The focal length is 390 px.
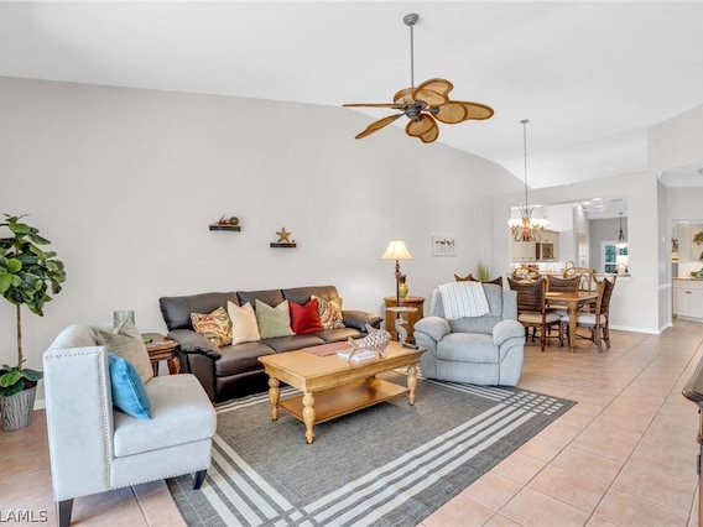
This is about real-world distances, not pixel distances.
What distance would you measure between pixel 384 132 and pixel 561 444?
477 centimetres

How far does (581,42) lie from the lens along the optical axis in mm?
3638

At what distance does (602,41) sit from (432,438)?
382cm

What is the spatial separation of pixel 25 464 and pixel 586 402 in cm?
418

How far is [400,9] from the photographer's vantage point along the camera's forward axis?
3030 mm

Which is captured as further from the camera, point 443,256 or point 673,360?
point 443,256

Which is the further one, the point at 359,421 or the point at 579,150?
the point at 579,150

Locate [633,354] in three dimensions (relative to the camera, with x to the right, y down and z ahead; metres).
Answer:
(3.58, 1.16, 4.96)

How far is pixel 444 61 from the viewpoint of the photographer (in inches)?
154

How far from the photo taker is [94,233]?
12.3 feet

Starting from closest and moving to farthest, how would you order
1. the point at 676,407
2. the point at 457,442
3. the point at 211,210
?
the point at 457,442 → the point at 676,407 → the point at 211,210

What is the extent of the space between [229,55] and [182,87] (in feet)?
2.85

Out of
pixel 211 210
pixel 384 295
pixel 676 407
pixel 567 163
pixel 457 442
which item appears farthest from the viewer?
pixel 567 163

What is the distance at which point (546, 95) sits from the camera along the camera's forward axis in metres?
4.79

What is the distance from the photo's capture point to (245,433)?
2.89 meters

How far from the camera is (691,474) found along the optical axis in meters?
2.23

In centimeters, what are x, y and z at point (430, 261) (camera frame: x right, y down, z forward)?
(135, -3, 674)

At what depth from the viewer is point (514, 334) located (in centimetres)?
364

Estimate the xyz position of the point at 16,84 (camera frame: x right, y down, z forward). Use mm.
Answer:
(-2903, -1550, 3434)

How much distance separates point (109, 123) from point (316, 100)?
7.68ft

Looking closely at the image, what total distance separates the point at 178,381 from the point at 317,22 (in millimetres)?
2897

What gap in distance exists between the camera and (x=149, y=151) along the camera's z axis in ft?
13.2

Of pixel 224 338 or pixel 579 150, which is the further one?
pixel 579 150
